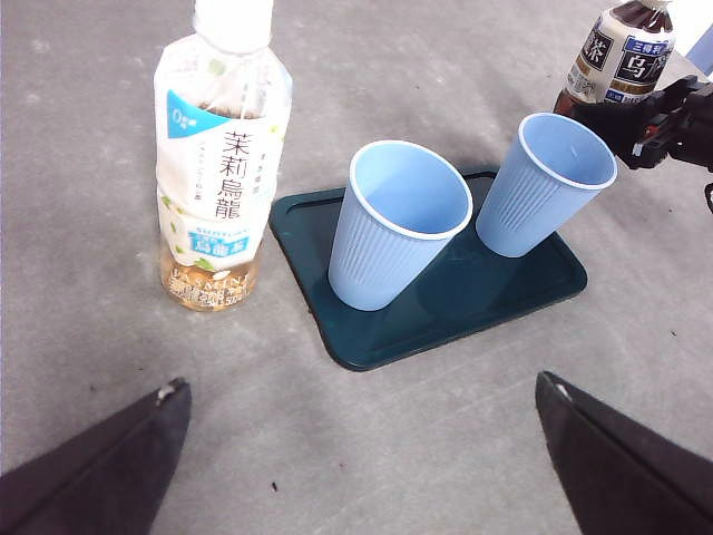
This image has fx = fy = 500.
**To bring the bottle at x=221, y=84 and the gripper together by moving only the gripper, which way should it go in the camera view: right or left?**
left

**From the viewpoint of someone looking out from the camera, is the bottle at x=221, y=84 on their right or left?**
left

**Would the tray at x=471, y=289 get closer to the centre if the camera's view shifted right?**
yes

